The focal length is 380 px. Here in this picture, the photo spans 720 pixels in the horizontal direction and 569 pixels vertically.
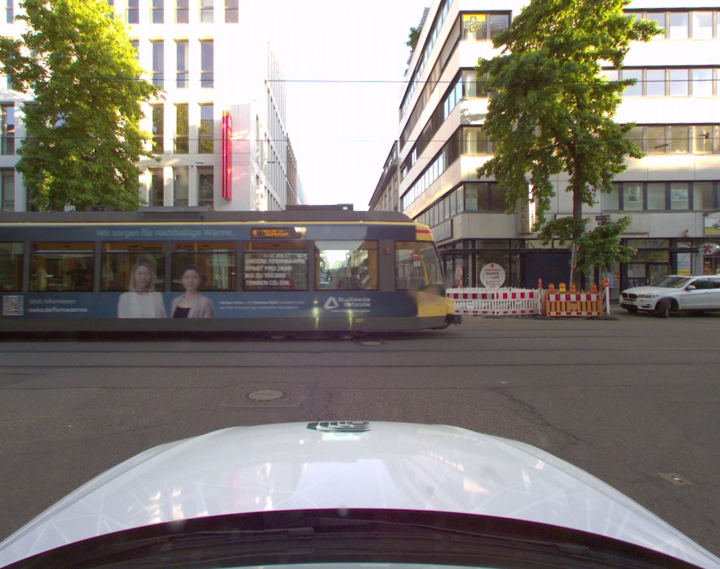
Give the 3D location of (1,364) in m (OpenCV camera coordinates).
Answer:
(-6.73, 1.47, 6.70)

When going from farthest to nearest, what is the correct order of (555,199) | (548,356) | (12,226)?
(555,199)
(12,226)
(548,356)

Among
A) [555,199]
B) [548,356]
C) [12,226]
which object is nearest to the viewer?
[548,356]

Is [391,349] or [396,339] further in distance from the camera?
[396,339]

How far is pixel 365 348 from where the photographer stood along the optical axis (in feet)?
28.3

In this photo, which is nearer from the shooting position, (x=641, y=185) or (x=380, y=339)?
(x=380, y=339)

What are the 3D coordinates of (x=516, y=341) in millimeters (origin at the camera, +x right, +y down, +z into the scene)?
(3700, 1341, 9528)

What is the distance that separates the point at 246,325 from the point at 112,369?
133 inches

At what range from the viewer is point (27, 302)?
29.4ft

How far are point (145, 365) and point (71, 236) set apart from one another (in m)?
4.89

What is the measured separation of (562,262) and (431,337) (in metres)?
15.2

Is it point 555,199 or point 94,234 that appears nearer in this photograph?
point 94,234

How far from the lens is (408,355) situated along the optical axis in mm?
7807

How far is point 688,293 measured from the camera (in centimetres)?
1658

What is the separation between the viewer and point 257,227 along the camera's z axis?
9.44 metres

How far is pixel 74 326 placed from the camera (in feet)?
29.6

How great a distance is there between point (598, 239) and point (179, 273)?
15659mm

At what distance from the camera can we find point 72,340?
30.5ft

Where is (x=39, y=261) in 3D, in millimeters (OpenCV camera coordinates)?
(-8069, -559, 8993)

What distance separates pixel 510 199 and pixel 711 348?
9630mm

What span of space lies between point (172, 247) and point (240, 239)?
71.1 inches

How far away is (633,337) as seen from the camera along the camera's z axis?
1034 centimetres

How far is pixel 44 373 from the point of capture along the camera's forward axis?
6.11 metres
